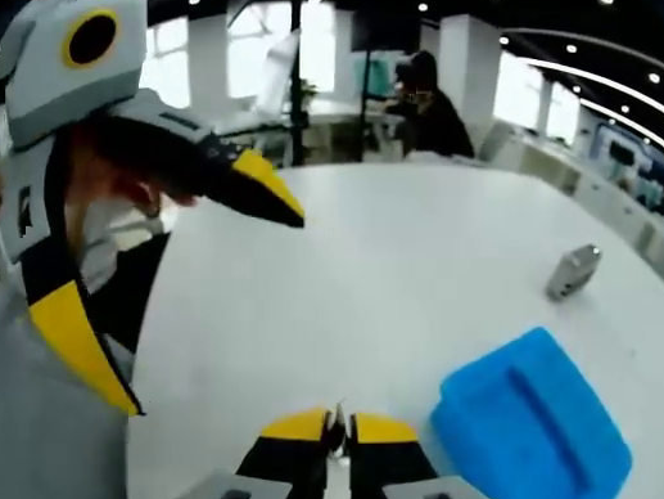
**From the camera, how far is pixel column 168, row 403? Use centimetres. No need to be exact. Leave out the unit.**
17

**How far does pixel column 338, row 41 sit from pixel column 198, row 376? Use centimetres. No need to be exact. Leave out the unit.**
416

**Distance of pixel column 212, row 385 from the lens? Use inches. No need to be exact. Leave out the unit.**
7

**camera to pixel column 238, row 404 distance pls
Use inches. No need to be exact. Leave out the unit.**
7

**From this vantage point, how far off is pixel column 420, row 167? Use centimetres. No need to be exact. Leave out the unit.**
68

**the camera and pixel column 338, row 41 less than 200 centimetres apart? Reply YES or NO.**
NO

